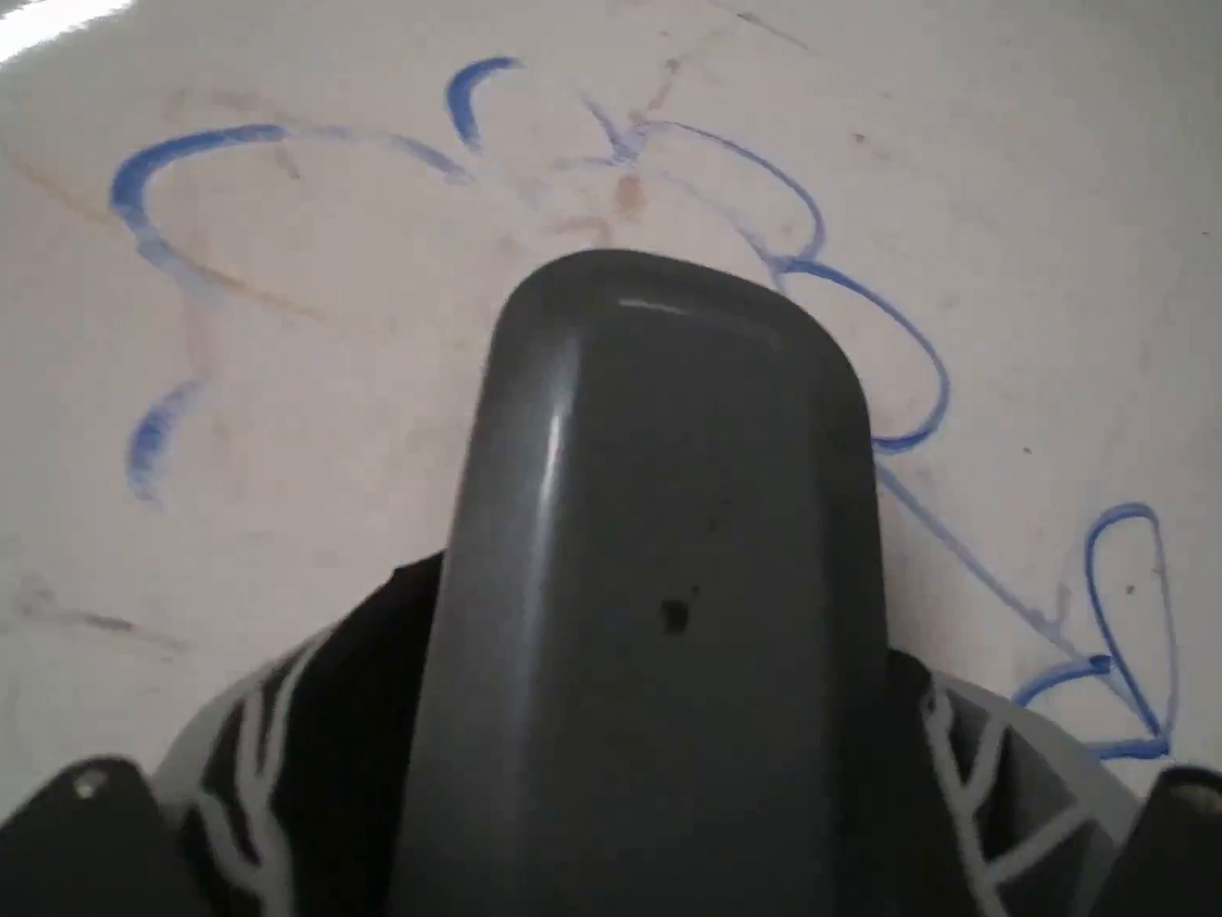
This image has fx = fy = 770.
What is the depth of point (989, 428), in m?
0.173
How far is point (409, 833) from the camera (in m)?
0.076
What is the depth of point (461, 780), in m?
0.077
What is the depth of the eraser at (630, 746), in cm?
9.1
